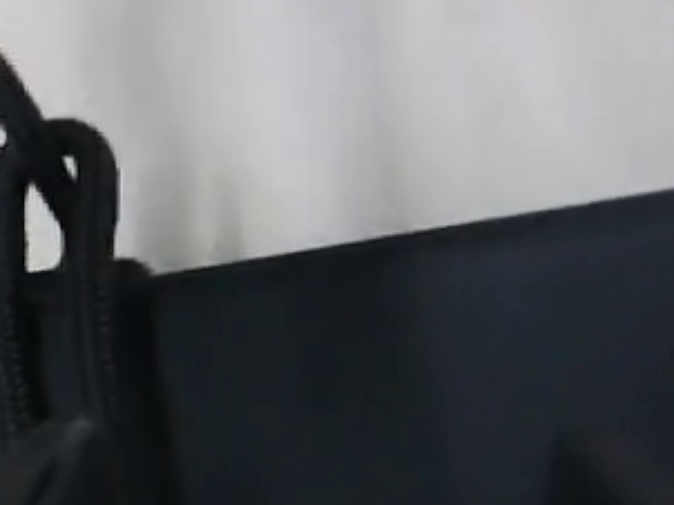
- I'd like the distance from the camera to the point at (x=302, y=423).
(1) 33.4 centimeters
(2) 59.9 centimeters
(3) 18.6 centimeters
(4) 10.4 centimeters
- (3)
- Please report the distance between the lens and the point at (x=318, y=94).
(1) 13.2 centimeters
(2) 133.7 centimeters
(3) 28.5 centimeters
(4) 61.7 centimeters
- (3)
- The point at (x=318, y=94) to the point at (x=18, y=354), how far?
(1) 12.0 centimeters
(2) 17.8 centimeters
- (1)
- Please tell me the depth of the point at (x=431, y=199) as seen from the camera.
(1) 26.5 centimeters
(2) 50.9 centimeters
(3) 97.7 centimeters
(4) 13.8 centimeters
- (1)
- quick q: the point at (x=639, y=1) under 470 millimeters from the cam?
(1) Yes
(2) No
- (1)
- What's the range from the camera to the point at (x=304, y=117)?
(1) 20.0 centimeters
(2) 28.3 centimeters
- (2)
